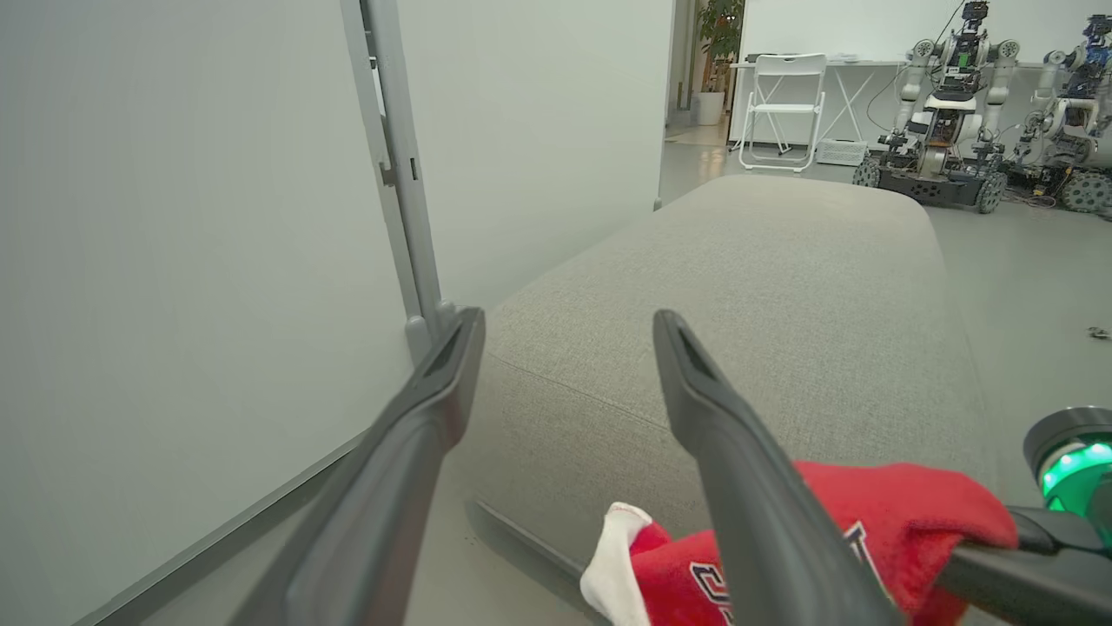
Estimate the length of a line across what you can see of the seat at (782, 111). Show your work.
True span ≈ 53.2 cm
Endpoints: (746, 106), (820, 117)
Span in the image = √((820 − 746)² + (117 − 106)²) = 75 px
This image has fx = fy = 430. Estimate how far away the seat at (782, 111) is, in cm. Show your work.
Distance from the camera = focal length × true span / span in the image = 430 × 53.2 / 75 = 305.0 cm
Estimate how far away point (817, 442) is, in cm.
31.9
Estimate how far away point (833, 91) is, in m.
2.98
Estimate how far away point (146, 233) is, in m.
0.41
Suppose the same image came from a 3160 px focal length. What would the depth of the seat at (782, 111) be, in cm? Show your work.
Distance from the camera = focal length × true span / span in the image = 3160 × 53.2 / 75 = 2241.5 cm
